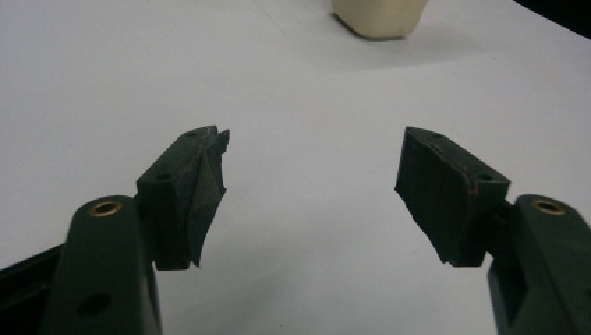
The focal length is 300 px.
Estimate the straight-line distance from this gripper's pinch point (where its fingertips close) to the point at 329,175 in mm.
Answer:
75

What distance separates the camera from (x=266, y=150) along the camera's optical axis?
0.184 meters

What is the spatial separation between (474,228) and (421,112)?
7.42 inches

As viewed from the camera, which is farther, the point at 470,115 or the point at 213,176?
the point at 470,115

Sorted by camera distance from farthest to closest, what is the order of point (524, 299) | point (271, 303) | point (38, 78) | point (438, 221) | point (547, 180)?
point (547, 180)
point (38, 78)
point (271, 303)
point (438, 221)
point (524, 299)

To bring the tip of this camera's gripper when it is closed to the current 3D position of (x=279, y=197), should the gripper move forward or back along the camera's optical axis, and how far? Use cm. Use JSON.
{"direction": "forward", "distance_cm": 5.5}

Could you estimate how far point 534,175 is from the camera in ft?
0.724

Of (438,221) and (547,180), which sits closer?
(438,221)

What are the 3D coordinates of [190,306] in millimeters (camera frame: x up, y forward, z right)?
(-54, 118, -41)

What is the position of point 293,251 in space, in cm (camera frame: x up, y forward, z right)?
(-4.0, 14.3, -0.1)

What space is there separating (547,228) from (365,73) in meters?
0.231

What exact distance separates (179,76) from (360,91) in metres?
0.141

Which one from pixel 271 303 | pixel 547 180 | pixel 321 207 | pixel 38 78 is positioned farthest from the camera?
pixel 547 180

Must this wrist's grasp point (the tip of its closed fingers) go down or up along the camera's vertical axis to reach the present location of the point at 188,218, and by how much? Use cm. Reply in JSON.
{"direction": "down", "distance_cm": 1.8}

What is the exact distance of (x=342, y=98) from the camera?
9.36 inches

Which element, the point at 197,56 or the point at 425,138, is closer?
the point at 425,138

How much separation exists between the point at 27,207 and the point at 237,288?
0.326 ft

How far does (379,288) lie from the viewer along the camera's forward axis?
0.139 meters

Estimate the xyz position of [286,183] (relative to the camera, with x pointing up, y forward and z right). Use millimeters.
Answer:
(-9, 170, -5)

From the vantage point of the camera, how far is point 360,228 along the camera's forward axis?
0.159 metres

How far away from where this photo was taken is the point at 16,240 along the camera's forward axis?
0.122 m

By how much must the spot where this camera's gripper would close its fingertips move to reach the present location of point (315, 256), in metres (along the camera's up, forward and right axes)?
(-0.046, 0.036, 0.005)

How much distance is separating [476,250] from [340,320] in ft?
0.223

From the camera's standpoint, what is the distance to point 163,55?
0.230 m

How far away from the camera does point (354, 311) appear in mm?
129

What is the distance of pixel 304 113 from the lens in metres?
0.215

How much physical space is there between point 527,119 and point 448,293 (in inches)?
8.61
